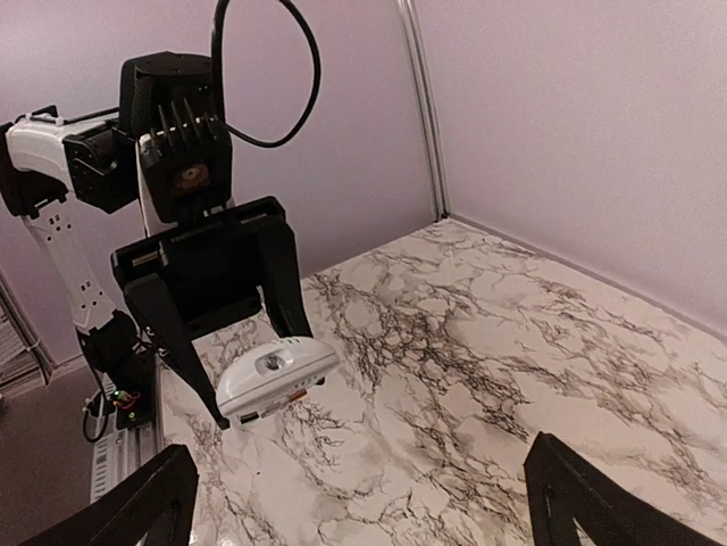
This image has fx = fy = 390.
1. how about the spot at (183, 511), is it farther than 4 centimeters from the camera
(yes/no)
Yes.
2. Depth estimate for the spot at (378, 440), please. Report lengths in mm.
Maybe 415 millimeters.
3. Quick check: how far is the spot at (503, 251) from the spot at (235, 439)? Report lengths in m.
It comes to 0.570 meters.
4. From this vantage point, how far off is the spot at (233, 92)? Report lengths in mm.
Close to 689 millimeters.
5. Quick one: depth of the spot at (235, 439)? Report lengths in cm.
About 45.4 centimeters.
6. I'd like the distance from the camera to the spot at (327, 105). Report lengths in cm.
Roughly 78.6 centimeters.
